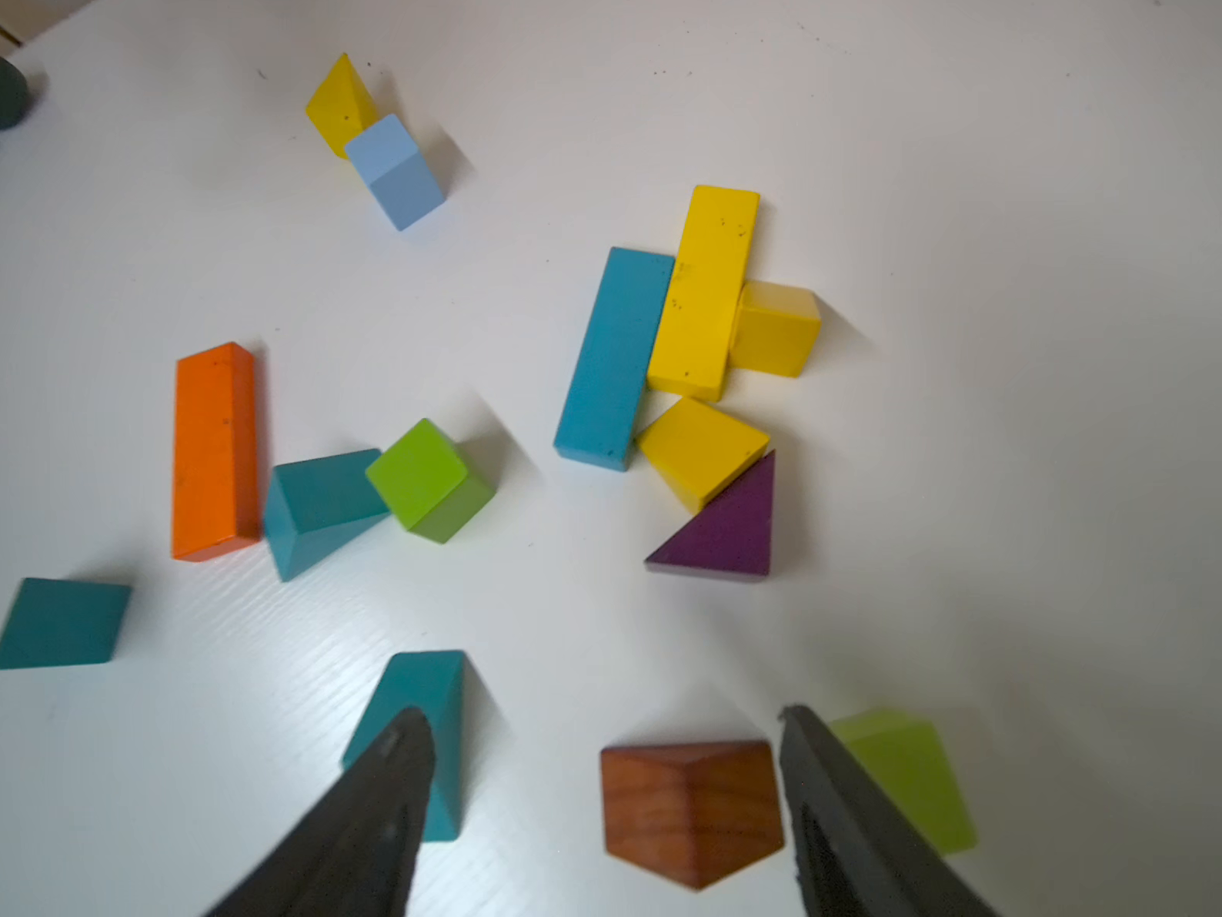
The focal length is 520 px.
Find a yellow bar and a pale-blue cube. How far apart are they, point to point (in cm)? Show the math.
Yellow bar: pixel (696, 328), depth ≈ 21.4 cm
Pale-blue cube: pixel (383, 152), depth ≈ 24.7 cm
Difference in the image plane ≈ 16.7 cm
Depth difference = 24.7 - 21.4 = 3.3 cm
Distance = √(difference in the image plane² + depth difference²) = √(16.7² + 3.3²) = 17.0 cm
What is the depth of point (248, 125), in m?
0.30
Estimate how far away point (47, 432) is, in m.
0.25
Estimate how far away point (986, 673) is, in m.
0.18
